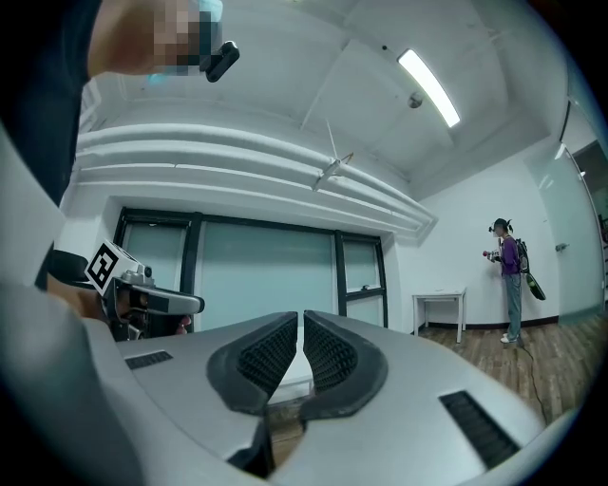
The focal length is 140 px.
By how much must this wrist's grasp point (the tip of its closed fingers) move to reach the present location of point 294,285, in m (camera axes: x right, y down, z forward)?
(-0.109, 0.468, 1.523)

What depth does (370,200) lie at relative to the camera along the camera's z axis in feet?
5.378

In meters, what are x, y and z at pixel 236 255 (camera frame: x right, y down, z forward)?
(-0.723, 0.161, 1.440)

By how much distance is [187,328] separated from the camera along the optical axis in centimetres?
96.9

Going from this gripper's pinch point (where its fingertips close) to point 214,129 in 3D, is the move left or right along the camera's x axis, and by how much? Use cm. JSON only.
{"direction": "left", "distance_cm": 59.9}

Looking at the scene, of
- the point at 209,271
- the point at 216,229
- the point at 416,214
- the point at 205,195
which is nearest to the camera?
the point at 205,195

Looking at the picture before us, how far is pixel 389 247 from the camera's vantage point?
85.45 inches

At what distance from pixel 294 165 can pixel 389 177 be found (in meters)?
2.300

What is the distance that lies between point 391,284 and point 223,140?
271.7cm

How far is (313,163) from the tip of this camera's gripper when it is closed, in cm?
117.4

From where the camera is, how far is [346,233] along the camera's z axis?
6.781ft

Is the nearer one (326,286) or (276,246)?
(276,246)

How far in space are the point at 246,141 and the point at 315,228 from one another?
1.300 meters

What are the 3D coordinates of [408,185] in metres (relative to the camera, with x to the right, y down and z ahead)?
(2.449, -1.290, 2.790)

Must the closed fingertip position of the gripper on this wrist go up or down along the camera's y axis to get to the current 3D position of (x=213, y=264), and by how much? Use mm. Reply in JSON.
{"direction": "down", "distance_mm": 189}

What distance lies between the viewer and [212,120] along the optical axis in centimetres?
123.0

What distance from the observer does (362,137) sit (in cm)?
206.6

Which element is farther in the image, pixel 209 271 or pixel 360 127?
pixel 360 127

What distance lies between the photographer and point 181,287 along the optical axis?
106.0 centimetres

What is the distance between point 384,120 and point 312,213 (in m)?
2.026

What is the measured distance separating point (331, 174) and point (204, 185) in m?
1.165

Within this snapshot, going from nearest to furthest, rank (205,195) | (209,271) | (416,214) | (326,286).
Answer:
(205,195)
(209,271)
(326,286)
(416,214)

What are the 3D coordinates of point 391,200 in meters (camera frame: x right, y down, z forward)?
(1.221, -0.557, 1.774)

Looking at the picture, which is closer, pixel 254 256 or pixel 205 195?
pixel 205 195

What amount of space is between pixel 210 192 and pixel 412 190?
147.32 inches

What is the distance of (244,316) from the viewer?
51.88 inches

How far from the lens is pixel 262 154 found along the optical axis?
1.097 metres
